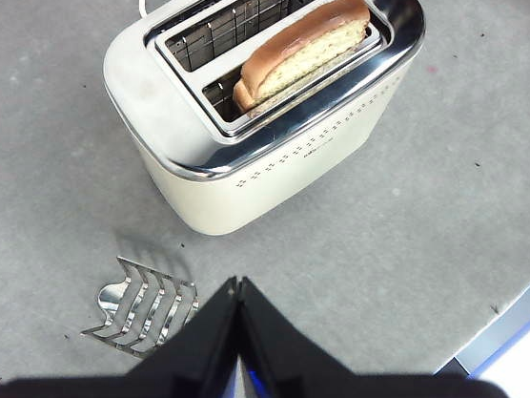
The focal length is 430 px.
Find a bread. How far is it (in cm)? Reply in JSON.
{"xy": [333, 29], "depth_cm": 29.9}
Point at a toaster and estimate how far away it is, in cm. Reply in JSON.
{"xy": [223, 164], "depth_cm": 30.2}
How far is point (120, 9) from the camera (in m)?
0.574
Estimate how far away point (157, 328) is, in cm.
43.9
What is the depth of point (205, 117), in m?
0.311
